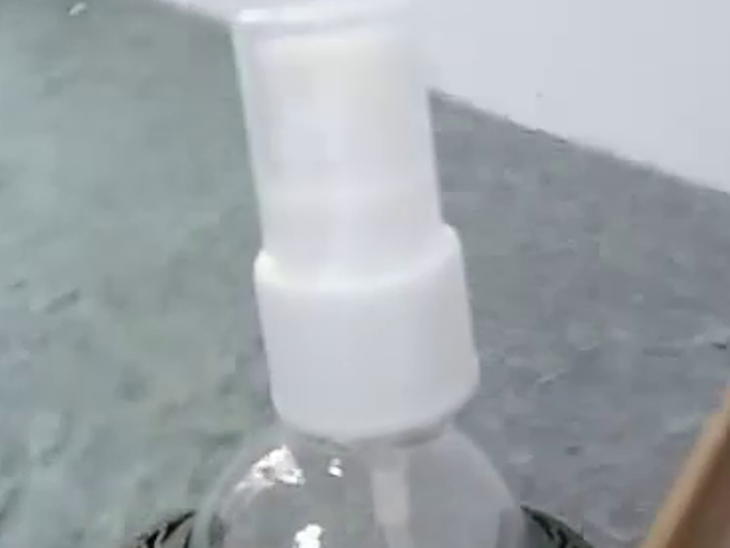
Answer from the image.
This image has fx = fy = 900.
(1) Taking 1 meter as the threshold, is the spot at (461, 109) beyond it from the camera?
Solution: No.
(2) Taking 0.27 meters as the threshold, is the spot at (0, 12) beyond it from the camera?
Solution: Yes.
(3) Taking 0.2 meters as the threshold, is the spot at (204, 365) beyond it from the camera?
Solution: Yes.
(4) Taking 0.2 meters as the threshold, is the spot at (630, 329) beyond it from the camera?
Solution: Yes.
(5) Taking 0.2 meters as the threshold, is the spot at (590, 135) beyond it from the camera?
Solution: Yes.
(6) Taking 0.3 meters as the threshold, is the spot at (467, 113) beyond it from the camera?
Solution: Yes.
